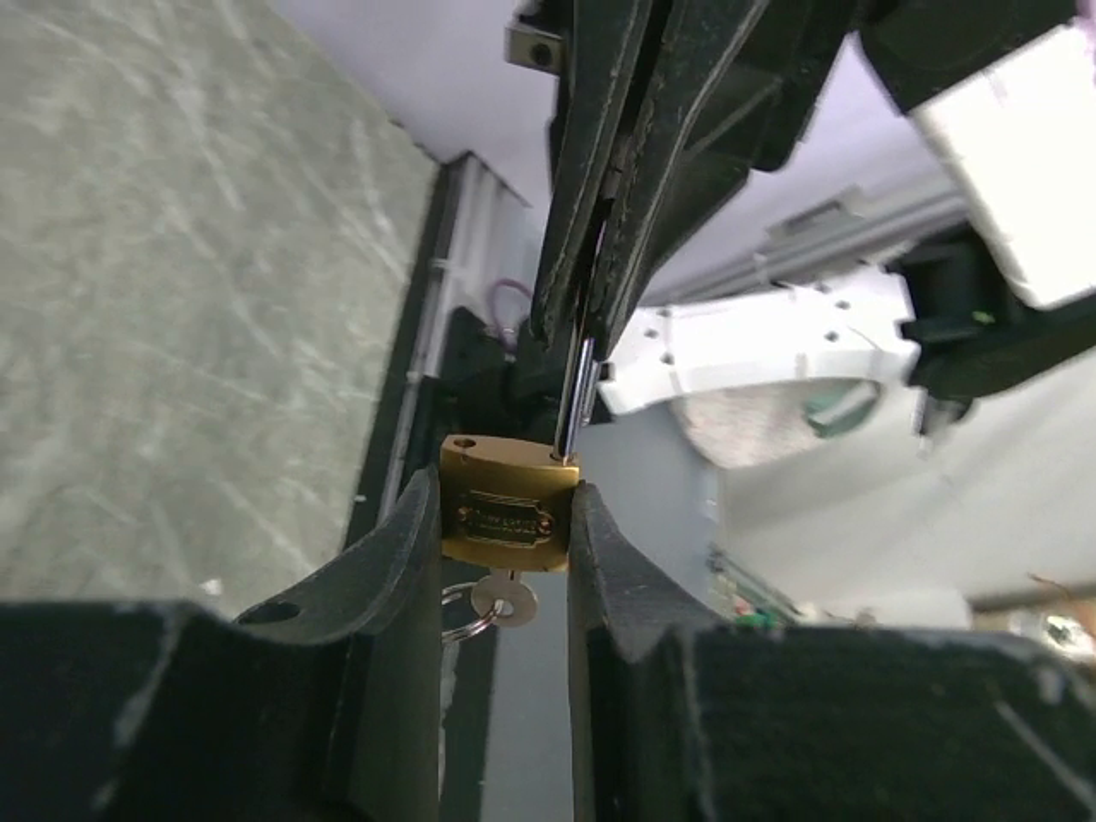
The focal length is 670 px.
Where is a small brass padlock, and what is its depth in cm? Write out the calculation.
Pixel: (507, 495)
Edge pixels: (498, 566), (513, 441)
Size in the image = √((513 - 498)² + (566 - 441)²) = 126 px
Real size ≈ 2.8 cm
Depth = focal length × real size / size in the image = 670 × 2.8 / 126 = 14.9 cm
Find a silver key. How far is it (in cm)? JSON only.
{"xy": [504, 586], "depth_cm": 16.0}
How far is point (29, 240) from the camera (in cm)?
33.6
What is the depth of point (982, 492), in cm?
147.2
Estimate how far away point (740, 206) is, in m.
0.727
